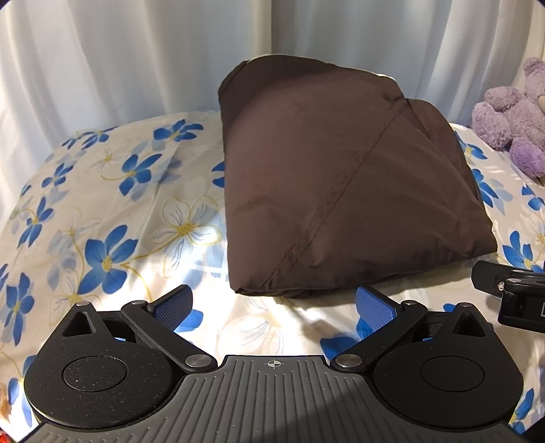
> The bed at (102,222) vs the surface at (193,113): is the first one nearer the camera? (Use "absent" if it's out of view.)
yes
